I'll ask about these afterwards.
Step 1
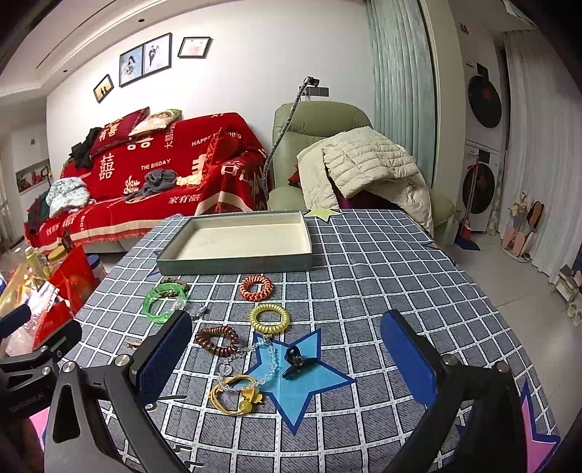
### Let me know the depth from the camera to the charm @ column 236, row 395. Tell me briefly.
194 mm from the camera.

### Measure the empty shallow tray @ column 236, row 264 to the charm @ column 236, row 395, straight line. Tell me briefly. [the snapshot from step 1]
Straight line: 221 mm.

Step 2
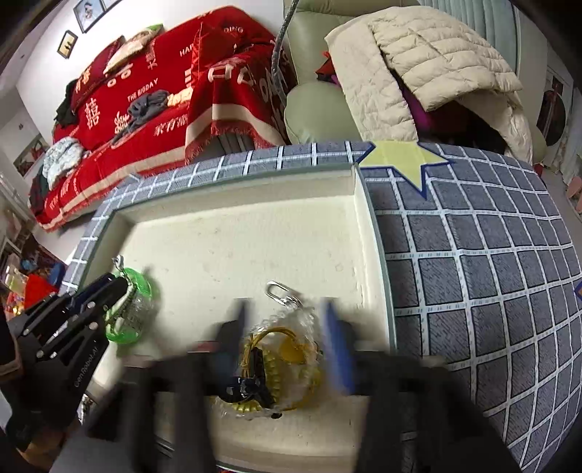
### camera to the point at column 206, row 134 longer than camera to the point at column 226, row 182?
Yes

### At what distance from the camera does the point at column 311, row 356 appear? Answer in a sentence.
I'd say 118 mm.

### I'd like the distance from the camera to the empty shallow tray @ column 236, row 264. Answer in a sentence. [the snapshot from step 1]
That's 373 mm.

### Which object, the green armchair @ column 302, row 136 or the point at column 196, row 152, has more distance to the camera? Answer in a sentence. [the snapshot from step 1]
The point at column 196, row 152 lies farther out.

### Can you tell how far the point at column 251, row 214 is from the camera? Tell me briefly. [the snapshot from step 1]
About 551 mm.

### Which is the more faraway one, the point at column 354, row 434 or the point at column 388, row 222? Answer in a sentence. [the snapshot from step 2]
The point at column 388, row 222 is deeper.

